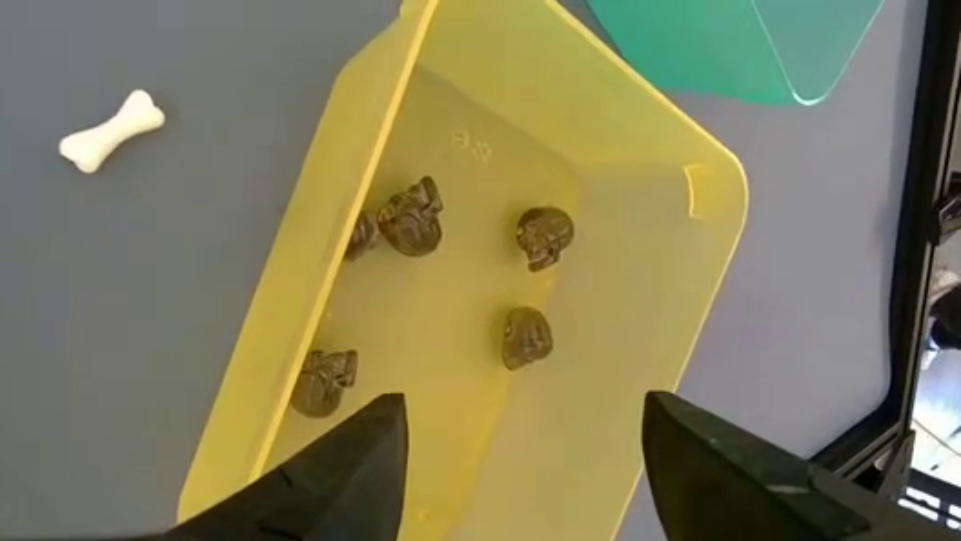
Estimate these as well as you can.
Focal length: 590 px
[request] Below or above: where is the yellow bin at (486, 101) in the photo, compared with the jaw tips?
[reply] above
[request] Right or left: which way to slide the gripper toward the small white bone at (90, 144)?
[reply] left
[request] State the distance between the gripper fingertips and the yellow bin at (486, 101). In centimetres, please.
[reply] 13.3 cm
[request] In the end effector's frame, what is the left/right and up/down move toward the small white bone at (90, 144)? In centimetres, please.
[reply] 10.6 cm left and 4.7 cm up
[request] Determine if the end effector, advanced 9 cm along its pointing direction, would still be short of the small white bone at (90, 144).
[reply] no
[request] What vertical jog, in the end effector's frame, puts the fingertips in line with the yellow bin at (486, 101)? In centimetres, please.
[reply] 5.7 cm up
